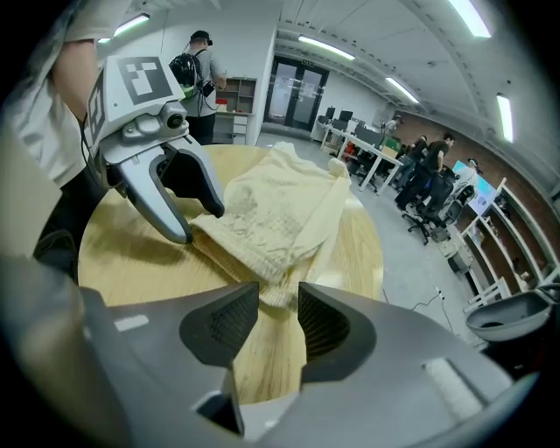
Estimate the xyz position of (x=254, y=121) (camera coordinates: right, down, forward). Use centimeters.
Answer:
(-46.9, -175.6, 202.9)

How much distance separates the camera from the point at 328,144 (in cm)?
390.1

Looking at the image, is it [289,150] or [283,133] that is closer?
[289,150]

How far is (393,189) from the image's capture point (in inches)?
119.87

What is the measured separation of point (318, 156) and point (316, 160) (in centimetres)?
43.4

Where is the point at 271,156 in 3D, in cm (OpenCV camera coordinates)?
(-2.2, -16.1, 31.9)

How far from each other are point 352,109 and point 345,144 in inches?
122.93

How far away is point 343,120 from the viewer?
2907 millimetres

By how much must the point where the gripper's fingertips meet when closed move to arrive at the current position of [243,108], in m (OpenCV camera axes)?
(-0.630, -1.966, 1.750)

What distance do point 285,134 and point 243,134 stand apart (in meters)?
3.193

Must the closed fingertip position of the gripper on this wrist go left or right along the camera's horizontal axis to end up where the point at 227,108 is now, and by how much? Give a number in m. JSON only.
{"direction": "left", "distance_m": 0.914}

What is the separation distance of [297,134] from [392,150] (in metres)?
3.830

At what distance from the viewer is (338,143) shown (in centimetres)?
380.7

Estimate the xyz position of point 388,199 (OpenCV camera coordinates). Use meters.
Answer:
(2.434, -0.441, 2.444)

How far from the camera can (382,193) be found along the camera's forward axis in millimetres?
2553

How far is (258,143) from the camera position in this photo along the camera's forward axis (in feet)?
10.022

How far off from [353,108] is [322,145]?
2528 millimetres

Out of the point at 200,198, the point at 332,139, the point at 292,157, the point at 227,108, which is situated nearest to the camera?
the point at 200,198

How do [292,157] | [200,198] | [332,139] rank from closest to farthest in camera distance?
[200,198], [292,157], [332,139]

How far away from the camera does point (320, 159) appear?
3.145 meters

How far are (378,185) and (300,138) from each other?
10.446ft

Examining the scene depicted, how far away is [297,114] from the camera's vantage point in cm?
432.7

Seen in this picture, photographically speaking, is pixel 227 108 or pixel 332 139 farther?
pixel 332 139

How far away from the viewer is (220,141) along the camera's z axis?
1.965 metres

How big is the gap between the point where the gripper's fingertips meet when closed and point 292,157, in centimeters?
31.4
